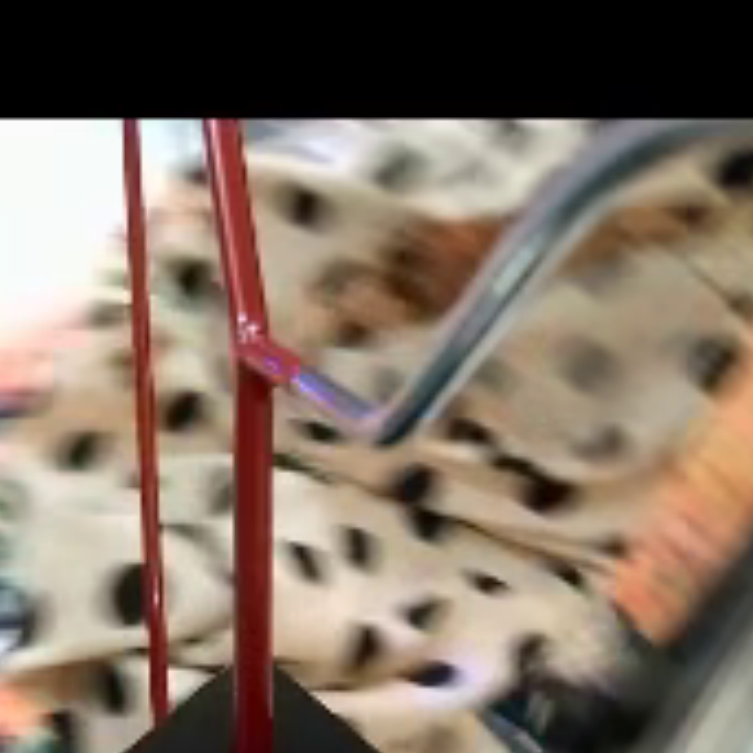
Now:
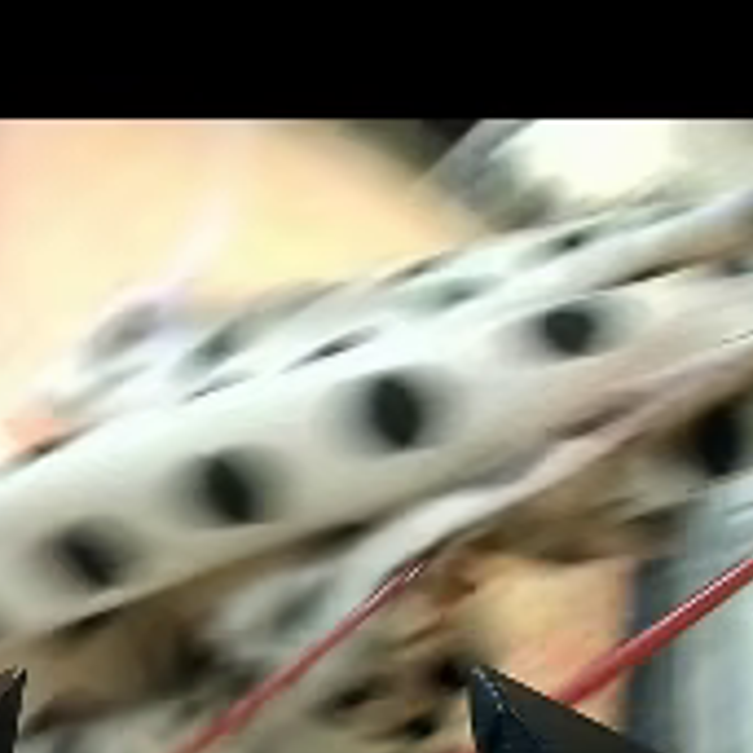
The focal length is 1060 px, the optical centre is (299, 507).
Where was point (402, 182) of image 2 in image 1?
out of view
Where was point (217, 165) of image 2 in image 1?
out of view
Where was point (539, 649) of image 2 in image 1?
[741, 414]
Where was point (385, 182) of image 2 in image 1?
out of view
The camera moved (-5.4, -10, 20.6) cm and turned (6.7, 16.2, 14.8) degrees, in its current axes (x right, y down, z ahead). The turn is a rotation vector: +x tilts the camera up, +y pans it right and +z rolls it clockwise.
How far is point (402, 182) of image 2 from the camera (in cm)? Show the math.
Match in image 1: out of view, so can't triangulate
Depth ~ 86.2 cm
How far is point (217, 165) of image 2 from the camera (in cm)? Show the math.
Match in image 1: out of view, so can't triangulate
Depth ~ 73.1 cm
